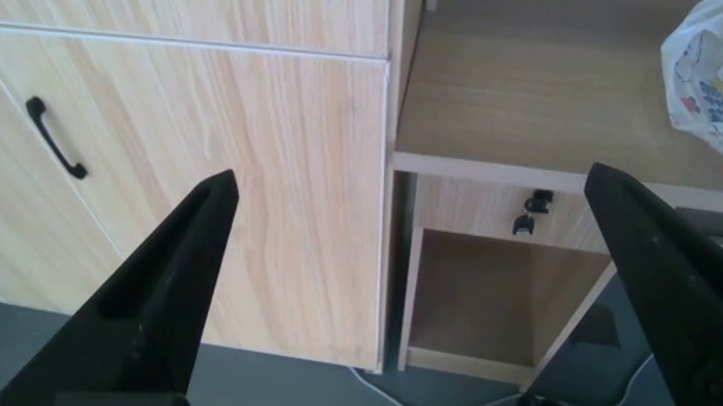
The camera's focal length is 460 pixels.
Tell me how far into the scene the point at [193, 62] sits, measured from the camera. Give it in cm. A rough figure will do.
About 50 cm.

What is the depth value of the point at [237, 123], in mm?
Around 552 mm.

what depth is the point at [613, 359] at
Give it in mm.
The camera is 1102 mm from the point at [613, 359].

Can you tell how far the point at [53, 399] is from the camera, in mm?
Depth: 69 mm.

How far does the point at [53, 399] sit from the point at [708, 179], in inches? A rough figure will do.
They're about 24 in apart.

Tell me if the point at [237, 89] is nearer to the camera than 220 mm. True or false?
false

